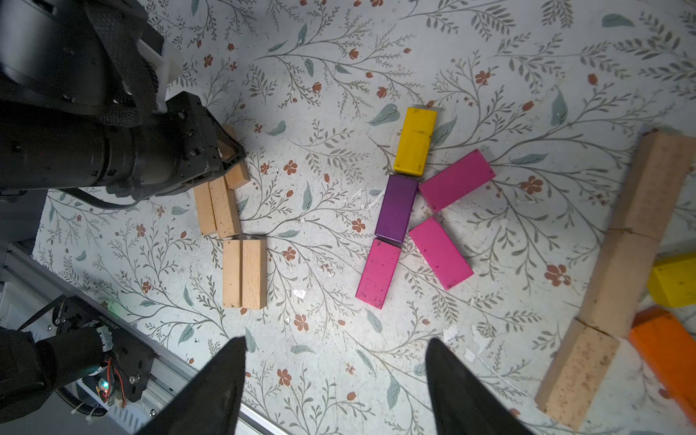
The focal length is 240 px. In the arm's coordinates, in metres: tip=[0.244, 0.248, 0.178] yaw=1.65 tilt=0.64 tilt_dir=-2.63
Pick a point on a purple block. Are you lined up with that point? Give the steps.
Purple block: pixel (396, 209)
Where the gripper would land, going straight down: (384, 285)
Gap right in the image ≈ 0.013 m
Gap up in the image ≈ 0.070 m
Image right, in the arm's axes = (cos(yaw), sin(yaw)) = (cos(1.65), sin(1.65)) = (-0.079, 0.997)
Image up, in the arm's axes = (-sin(yaw), cos(yaw)) = (-0.997, -0.079)
Move = gap right * image right + gap up * image up = 0.013 * (-0.079, 0.997) + 0.070 * (-0.997, -0.079) = (-0.071, 0.007) m
New position = tip + move = (0.244, 0.248) + (-0.071, 0.007) = (0.173, 0.255) m
Distance to move = sqrt((-0.071)^2 + 0.007^2) = 0.071 m
Lined up (within 0.02 m)? 0.071 >= 0.02, so no
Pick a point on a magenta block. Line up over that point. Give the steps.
Magenta block: pixel (377, 274)
Where the gripper would land, going straight down: (384, 285)
Gap right in the image ≈ -0.006 m
Gap up in the image ≈ 0.011 m
Image right, in the arm's axes = (cos(yaw), sin(yaw)) = (cos(1.65), sin(1.65)) = (-0.079, 0.997)
Image up, in the arm's axes = (-sin(yaw), cos(yaw)) = (-0.997, -0.079)
Move = gap right * image right + gap up * image up = -0.006 * (-0.079, 0.997) + 0.011 * (-0.997, -0.079) = (-0.010, -0.007) m
New position = tip + move = (0.244, 0.248) + (-0.010, -0.007) = (0.234, 0.241) m
Distance to move = sqrt((-0.010)^2 + (-0.007)^2) = 0.012 m
Lined up already (within 0.02 m)? 0.012 < 0.02, so yes
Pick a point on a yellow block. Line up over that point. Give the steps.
Yellow block: pixel (415, 142)
Where the gripper would land, going straight down: (384, 285)
Gap right in the image ≈ 0.033 m
Gap up in the image ≈ 0.132 m
Image right, in the arm's axes = (cos(yaw), sin(yaw)) = (cos(1.65), sin(1.65)) = (-0.079, 0.997)
Image up, in the arm's axes = (-sin(yaw), cos(yaw)) = (-0.997, -0.079)
Move = gap right * image right + gap up * image up = 0.033 * (-0.079, 0.997) + 0.132 * (-0.997, -0.079) = (-0.134, 0.022) m
New position = tip + move = (0.244, 0.248) + (-0.134, 0.022) = (0.110, 0.270) m
Distance to move = sqrt((-0.134)^2 + 0.022^2) = 0.136 m
Lined up already (within 0.02 m)? 0.136 >= 0.02, so no
